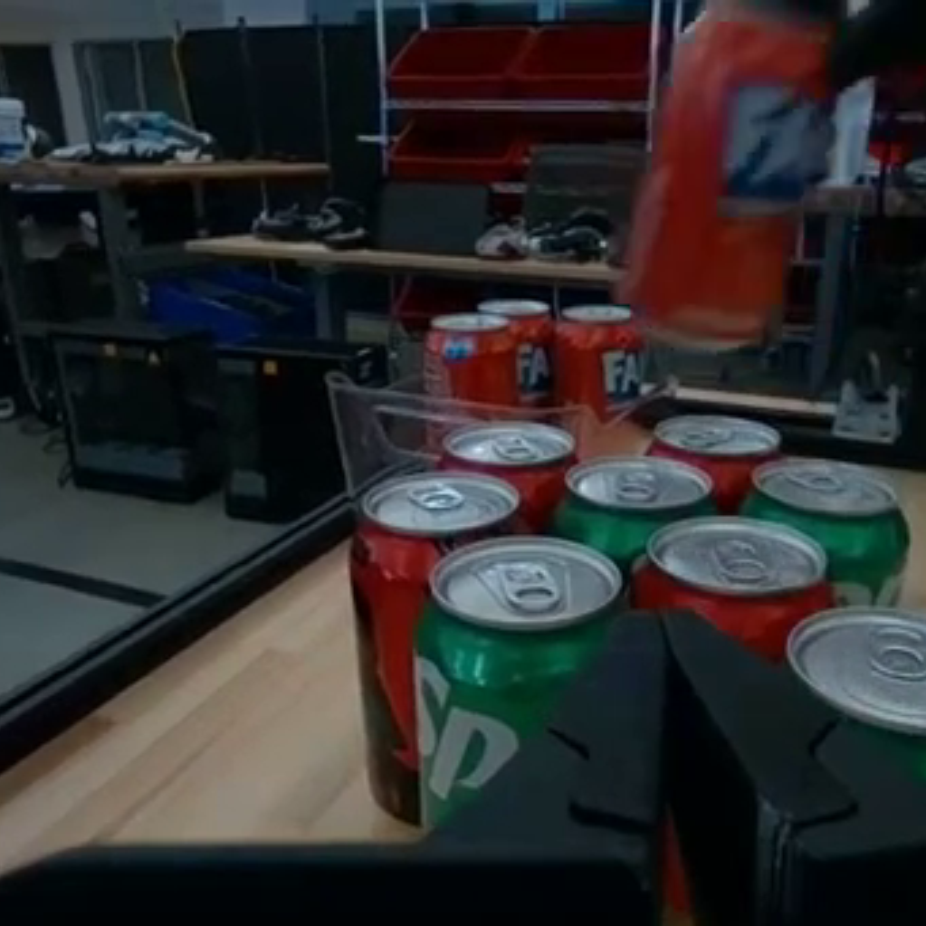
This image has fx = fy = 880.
Would nudging the camera rightward bring the green soda can seen at 911,677 closer to the middle of the view? yes
With a barrier placed midway between the green soda can seen at 911,677 and the red can seen at 723,446, which side of it in the image, left or right, would the arm reach to grab the red can seen at 723,446? left
Scanning the photo from top to bottom, which of the red can seen at 723,446 or the green soda can seen at 911,677 would you reach last? the green soda can
Is a right pan the correct fix for the red can seen at 723,446 being off-centre? yes
